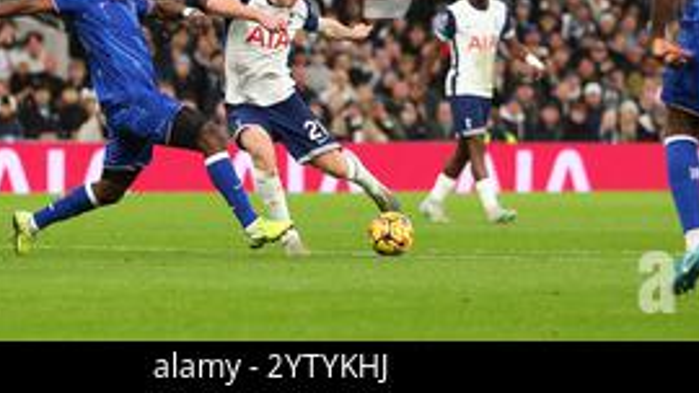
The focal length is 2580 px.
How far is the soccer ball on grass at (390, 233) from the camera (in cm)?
1742.2
